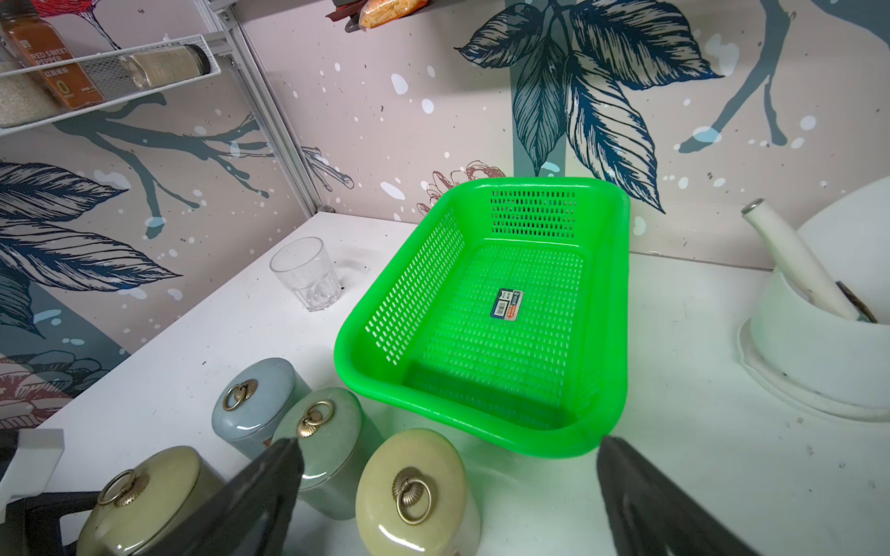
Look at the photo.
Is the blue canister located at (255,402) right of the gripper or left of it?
left
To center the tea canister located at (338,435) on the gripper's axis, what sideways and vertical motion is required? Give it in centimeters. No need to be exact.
9 centimeters to the left, 13 centimeters down
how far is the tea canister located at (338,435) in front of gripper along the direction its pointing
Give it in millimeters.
108 millimeters
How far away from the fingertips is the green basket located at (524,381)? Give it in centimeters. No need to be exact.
27 centimeters
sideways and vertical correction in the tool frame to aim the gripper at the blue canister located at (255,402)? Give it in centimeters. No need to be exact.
18 centimeters to the left, 14 centimeters down
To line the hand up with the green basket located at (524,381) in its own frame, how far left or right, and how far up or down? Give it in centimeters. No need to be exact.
8 centimeters to the right, 17 centimeters down
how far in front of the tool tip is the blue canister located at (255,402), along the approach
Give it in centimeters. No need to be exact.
15 centimeters
